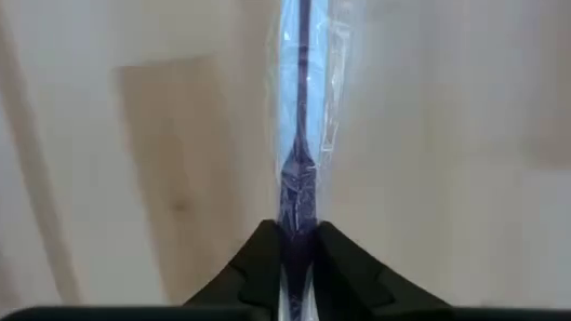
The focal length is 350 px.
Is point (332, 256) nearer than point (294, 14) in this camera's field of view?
Yes

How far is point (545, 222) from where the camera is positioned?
0.537ft

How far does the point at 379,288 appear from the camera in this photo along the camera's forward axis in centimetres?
6.5

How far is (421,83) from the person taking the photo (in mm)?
143

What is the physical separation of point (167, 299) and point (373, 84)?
12.1cm

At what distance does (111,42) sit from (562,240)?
0.209 m

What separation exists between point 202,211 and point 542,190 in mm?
148

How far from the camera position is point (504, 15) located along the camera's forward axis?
14.4cm

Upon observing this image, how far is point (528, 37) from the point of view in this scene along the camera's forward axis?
0.147m

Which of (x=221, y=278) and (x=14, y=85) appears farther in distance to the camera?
(x=14, y=85)

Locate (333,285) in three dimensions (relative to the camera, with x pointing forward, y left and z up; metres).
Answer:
(0.076, -0.010, -0.027)

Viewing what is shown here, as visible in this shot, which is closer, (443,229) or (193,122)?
(193,122)

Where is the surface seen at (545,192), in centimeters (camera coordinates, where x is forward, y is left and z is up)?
(16.1, -11.5, -1.5)

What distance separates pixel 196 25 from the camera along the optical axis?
126 mm

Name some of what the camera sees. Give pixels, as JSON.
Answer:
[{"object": "wrapped purple toothbrush", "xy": [302, 120]}]

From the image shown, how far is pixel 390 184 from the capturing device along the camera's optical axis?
0.148 metres

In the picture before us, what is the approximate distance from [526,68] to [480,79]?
0.020m

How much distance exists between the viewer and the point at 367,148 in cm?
14.4
